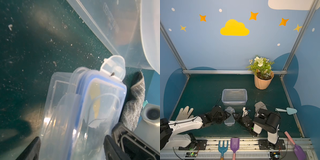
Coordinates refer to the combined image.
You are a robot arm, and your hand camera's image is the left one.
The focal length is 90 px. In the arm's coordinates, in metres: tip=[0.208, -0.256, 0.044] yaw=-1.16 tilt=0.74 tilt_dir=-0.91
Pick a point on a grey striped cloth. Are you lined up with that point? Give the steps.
Grey striped cloth: pixel (135, 99)
Spot straight below the gripper: (55, 121)
Gap right in the image ~ 0.261 m
Gap up in the image ~ -0.039 m (as if seen from straight overhead; perspective puts the point's pixel above the landing spot)
Image right, in the arm's axes = (cos(yaw), sin(yaw)) = (cos(-1.16), sin(-1.16)) = (0.399, -0.917)
Image up, in the arm's axes = (-sin(yaw), cos(yaw)) = (0.917, 0.399)
Move = gap right * image right + gap up * image up = 0.261 * (0.399, -0.917) + (-0.039) * (0.917, 0.399) = (0.068, -0.255) m
Goal = tip + move = (0.208, -0.256) + (0.068, -0.255) = (0.276, -0.511) m
Distance to move = sqrt(0.068**2 + (-0.255)**2) = 0.264 m
Lined up (within 0.02 m)? 0.264 >= 0.02, so no
